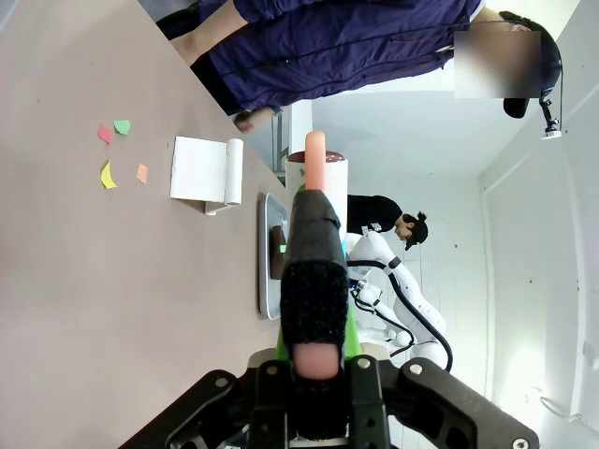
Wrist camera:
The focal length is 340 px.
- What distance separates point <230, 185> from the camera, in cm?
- It's roughly 51.5 centimeters from the lens.
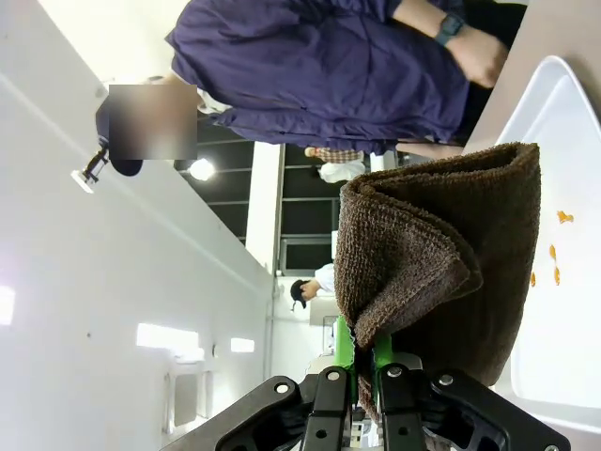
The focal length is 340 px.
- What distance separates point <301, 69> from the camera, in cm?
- It's roughly 58.1 centimeters from the lens.
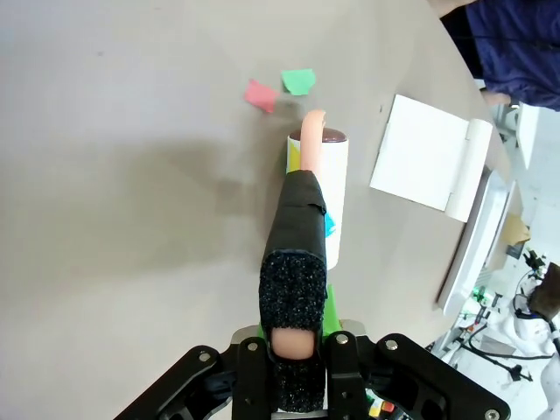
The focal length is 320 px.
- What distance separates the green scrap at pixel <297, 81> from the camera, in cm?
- It's roughly 21.4 centimeters from the lens.
